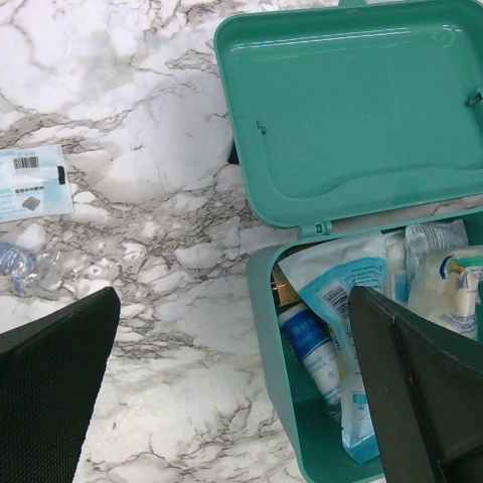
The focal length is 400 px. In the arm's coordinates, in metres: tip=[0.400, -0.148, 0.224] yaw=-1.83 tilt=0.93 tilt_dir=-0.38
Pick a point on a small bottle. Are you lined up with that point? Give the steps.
Small bottle: pixel (313, 346)
Where the gripper would land if it went straight down: (208, 279)
Gap right in the image ≈ 0.083 m
Gap up in the image ≈ -0.055 m
Image right, in the arm's axes = (cos(yaw), sin(yaw)) = (cos(-1.83), sin(-1.83)) = (-0.256, -0.967)
Image up, in the arm's axes = (-sin(yaw), cos(yaw)) = (0.967, -0.256)
Move = gap right × image right + gap up × image up = 0.083 × (-0.256, -0.967) + (-0.055) × (0.967, -0.256) = (-0.074, -0.066) m
New position = tip + move = (0.400, -0.148) + (-0.074, -0.066) = (0.326, -0.214) m
Length of the move = √((-0.074)² + (-0.066)²) = 0.099 m
Lined up (within 0.02 m)? 0.099 ≥ 0.02, so no
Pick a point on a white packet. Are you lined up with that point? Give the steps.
White packet: pixel (449, 276)
Where the gripper would land if it went straight down: (208, 279)
Gap right in the image ≈ 0.168 m
Gap up in the image ≈ 0.003 m
Image right, in the arm's axes = (cos(yaw), sin(yaw)) = (cos(-1.83), sin(-1.83)) = (-0.256, -0.967)
Image up, in the arm's axes = (-sin(yaw), cos(yaw)) = (0.967, -0.256)
Move = gap right × image right + gap up × image up = 0.168 × (-0.256, -0.967) + 0.003 × (0.967, -0.256) = (-0.040, -0.163) m
New position = tip + move = (0.400, -0.148) + (-0.040, -0.163) = (0.360, -0.311) m
Length of the move = √((-0.040)² + (-0.163)²) = 0.168 m
Lined up (within 0.02 m)? 0.168 ≥ 0.02, so no
